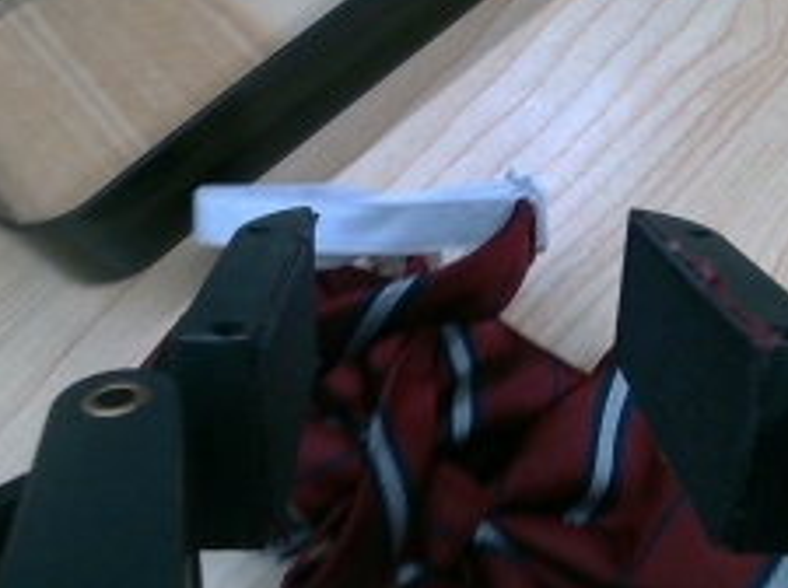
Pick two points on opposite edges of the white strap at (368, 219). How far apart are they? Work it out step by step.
Real span ≈ 1.2 cm
Endpoints: (368, 195), (370, 255)
Apparent span = √((370 - 368)² + (255 - 195)²) = 60 px
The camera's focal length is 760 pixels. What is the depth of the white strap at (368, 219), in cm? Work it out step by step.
Distance = focal length · real span / apparent span = 760 · 1.2 / 60 = 15.2 cm
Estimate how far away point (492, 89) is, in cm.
19.0
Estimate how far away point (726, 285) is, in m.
0.08
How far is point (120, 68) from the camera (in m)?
0.20
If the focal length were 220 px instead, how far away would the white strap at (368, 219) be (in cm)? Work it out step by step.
Distance = focal length · real span / apparent span = 220 · 1.2 / 60 = 4.4 cm
